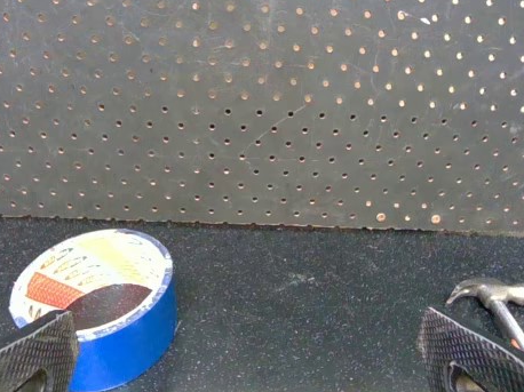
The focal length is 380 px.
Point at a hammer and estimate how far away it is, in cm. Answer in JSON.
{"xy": [495, 294], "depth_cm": 27.0}
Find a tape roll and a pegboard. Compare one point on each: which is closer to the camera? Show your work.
Tape roll: at (98, 277), depth ~ 27.0 cm
Pegboard: at (325, 109), depth ~ 30.2 cm
Depths: 27.0 < 30.2
Closer: tape roll
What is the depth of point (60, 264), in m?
0.239
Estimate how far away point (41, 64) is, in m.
0.290
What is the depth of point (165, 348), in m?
0.238
